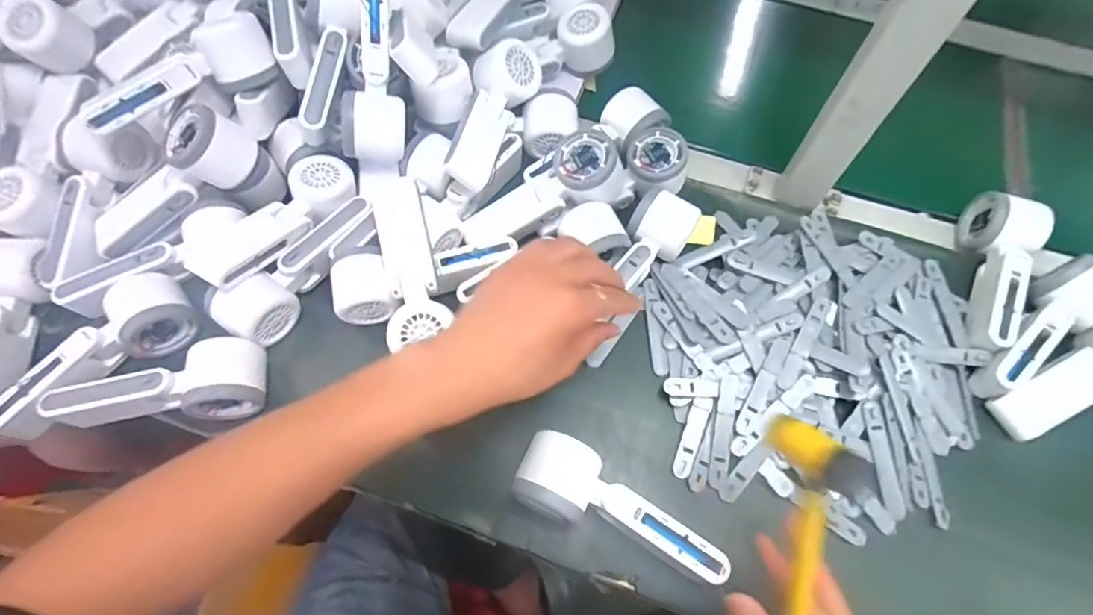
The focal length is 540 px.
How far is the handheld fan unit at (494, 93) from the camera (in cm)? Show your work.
Edge pixels: (525, 43), (452, 178)
Actual span ~ 15.1 cm
Span in the image = sqrt((525 - 452)**2 + (178 - 43)**2) = 153 px
Depth = focal length * actual span / span in the image = 540 * 15.1 / 153 = 53.3 cm
